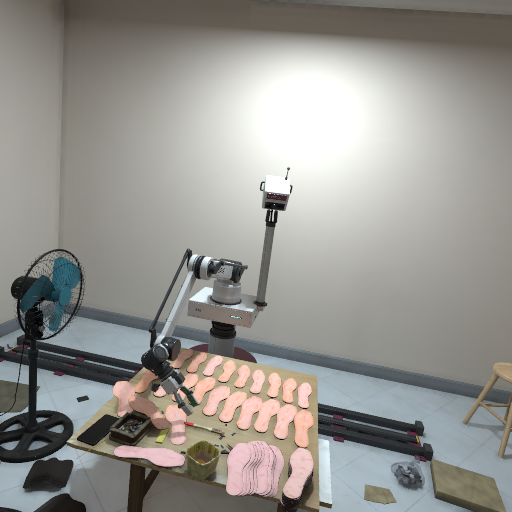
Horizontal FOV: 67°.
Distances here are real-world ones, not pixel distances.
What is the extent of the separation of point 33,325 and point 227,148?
1805mm

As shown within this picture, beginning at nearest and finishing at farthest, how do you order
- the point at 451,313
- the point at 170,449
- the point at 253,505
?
the point at 170,449, the point at 253,505, the point at 451,313

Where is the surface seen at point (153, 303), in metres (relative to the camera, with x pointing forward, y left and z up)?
(3.271, 0.867, -0.402)

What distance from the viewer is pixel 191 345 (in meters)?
3.144

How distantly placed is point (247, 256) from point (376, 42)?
5.739ft

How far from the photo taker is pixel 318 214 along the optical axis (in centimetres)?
288.5

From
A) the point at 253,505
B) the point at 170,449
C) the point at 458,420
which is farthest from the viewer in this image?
the point at 458,420

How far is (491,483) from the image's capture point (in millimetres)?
1952

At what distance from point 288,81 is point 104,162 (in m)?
1.585

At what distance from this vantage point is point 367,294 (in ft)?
9.576

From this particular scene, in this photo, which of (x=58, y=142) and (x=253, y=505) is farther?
(x=58, y=142)

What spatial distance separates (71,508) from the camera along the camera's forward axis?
1.518m

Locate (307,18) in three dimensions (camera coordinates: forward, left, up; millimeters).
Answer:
(2669, -356, 1640)

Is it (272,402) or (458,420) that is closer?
(272,402)

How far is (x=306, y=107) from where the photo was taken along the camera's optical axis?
109.08 inches

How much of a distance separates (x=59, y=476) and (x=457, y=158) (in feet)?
9.575

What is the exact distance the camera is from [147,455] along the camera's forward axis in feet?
4.404

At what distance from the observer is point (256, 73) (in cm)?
279.5

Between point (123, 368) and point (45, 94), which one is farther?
point (45, 94)

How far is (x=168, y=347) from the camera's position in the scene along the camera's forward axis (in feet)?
5.142

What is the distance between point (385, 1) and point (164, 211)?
2.117 meters

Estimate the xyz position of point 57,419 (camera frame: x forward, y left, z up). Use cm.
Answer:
(203.1, 104.3, -85.9)

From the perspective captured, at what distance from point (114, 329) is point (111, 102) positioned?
1.838 m
